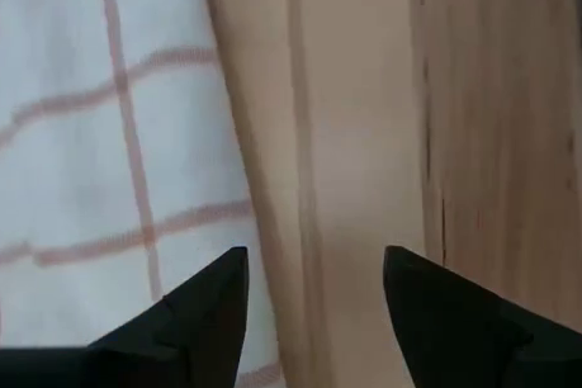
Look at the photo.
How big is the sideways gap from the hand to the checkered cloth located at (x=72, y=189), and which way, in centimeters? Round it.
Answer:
Left 11 cm
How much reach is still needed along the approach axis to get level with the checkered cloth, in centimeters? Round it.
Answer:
8 cm
